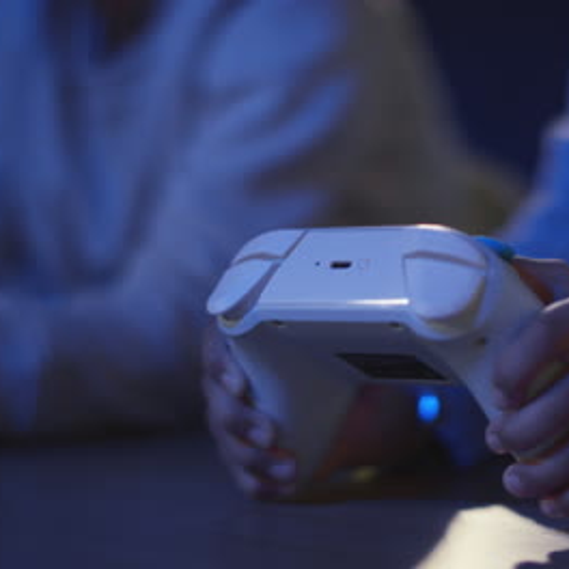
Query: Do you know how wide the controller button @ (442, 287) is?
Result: Just about 1.3 in.
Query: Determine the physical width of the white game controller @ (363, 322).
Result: Probably around 5.4 in.
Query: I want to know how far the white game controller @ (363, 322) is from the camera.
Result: Depth: 22.5 in.
